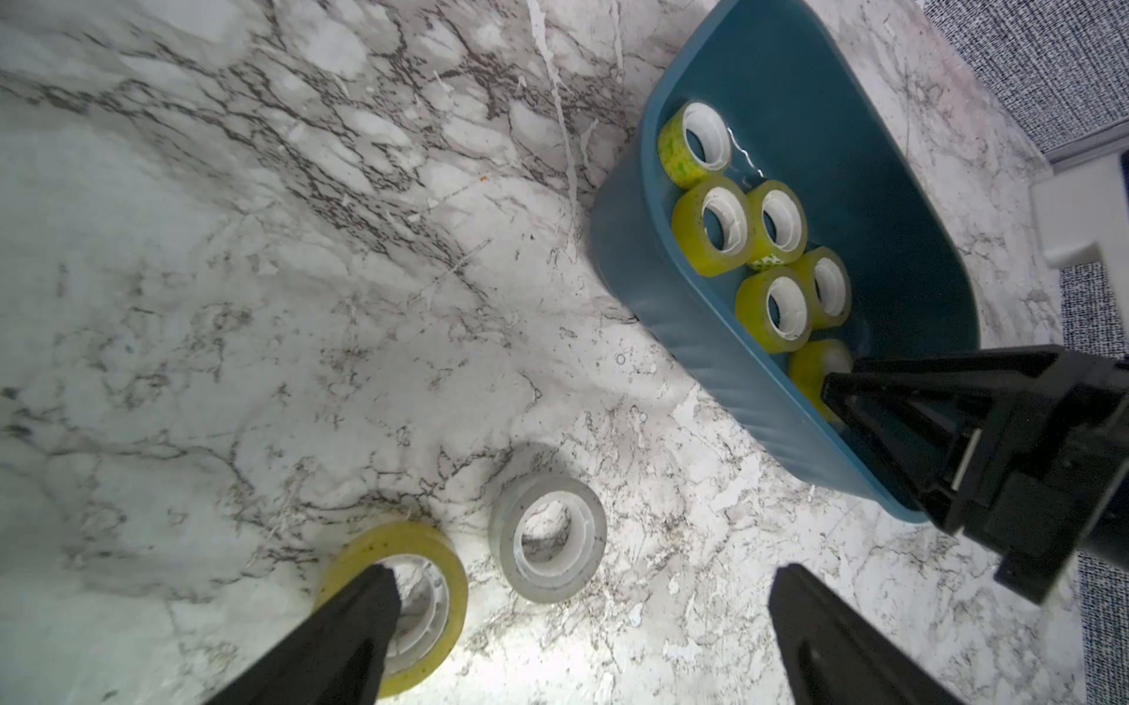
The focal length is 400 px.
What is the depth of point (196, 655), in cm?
12.0
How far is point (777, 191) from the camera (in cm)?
23.4
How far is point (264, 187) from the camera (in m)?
0.138
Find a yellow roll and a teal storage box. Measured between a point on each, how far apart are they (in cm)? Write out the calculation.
Yellow roll: at (774, 285), depth ≈ 22.9 cm
Teal storage box: at (758, 62), depth ≈ 20.5 cm
Gap across the image ≈ 10.6 cm
Depth gap = 22.9 - 20.5 = 2.4 cm
Straight-line distance = √(gap across the image² + depth gap²) = √(10.6² + 2.4²) = 10.9 cm
